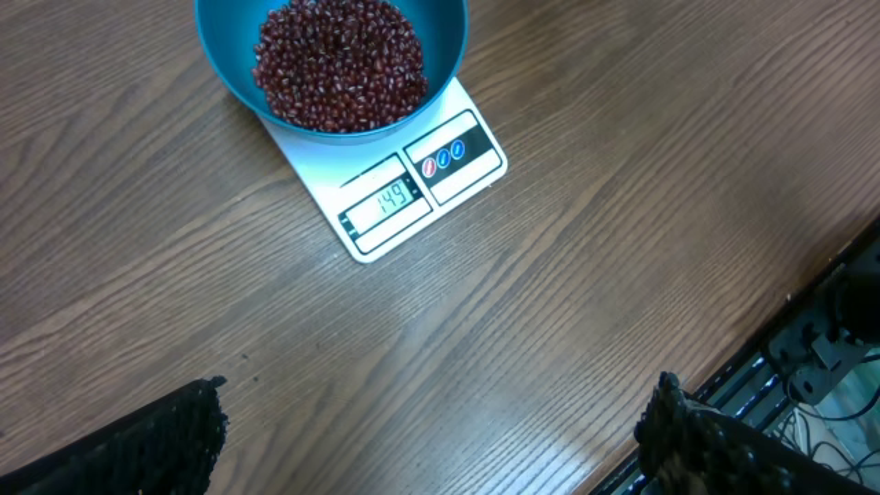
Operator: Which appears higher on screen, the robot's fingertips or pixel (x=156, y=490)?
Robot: The robot's fingertips.
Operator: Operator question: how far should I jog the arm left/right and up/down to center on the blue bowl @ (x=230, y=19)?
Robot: Left by 0.141 m; up by 0.079 m.
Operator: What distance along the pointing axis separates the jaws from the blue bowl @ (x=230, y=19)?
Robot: About 0.263 m.
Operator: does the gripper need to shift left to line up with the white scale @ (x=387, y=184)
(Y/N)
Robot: Y.
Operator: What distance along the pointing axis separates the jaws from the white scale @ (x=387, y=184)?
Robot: About 0.271 m.
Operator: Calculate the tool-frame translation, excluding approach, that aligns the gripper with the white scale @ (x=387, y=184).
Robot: Left by 0.043 m; down by 0.039 m.
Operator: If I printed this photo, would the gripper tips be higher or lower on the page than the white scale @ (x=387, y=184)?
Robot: Lower.
